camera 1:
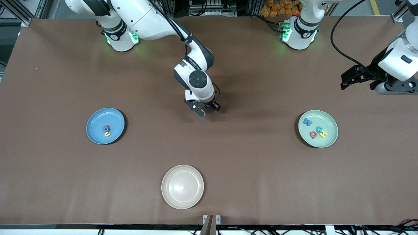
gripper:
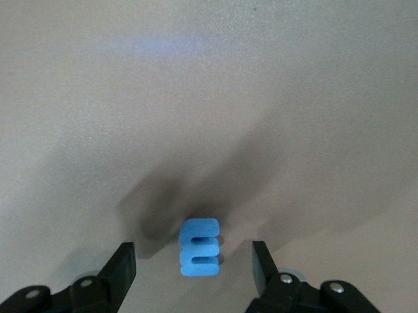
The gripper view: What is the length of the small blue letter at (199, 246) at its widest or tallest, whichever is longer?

About 3.6 cm.

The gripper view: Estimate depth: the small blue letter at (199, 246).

Close to 14.9 cm.

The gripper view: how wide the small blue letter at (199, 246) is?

Probably around 2.3 cm.

